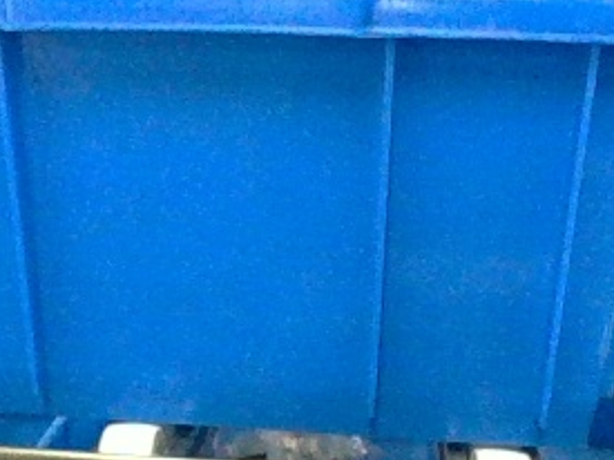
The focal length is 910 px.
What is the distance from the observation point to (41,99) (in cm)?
32.1

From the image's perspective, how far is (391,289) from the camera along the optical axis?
330 millimetres

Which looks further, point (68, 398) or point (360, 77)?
point (68, 398)

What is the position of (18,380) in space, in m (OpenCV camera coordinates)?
(-0.114, 0.060, 0.354)

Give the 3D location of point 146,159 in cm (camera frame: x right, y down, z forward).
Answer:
(-5.7, -2.4, 32.3)

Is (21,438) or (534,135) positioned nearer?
(534,135)

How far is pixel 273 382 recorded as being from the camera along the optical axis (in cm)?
34.4

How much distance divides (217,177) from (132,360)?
0.08m

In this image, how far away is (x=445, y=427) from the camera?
34.5 centimetres

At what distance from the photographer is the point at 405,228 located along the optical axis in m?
0.32

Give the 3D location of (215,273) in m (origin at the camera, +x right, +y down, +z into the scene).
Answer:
(-0.034, 0.017, 0.334)

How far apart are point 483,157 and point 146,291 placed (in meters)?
0.13

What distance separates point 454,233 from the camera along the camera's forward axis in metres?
0.32

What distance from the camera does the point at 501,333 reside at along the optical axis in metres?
0.33

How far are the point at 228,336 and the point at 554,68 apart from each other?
148 mm

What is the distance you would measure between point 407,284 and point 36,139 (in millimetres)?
142

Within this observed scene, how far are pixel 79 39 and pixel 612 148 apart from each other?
182 mm

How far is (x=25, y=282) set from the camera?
341mm

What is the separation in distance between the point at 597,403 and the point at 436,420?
65 millimetres

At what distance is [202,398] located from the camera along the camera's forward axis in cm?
34.9
